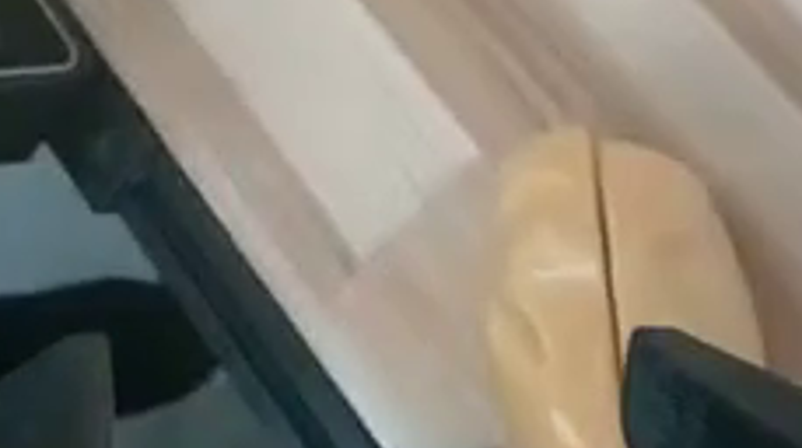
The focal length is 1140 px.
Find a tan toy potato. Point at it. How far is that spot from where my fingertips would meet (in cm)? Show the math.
Where the fingertips would meet: pixel (375, 373), depth ~ 10.9 cm
Tan toy potato: pixel (621, 264), depth ~ 15.1 cm
Forward = object depth - fingertip depth = 15.1 - 10.9 = 4.2 cm
Right of the fingertips ~ 3.7 cm
Down from the fingertips ~ -0.7 cm
Total distance = sqrt(forward**2 + right**2 + down**2) = sqrt(4.2**2 + 3.7**2 + (-0.7)**2) = 5.6 cm
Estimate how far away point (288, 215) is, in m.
0.226
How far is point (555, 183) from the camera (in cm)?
16.1
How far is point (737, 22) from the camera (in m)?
0.174
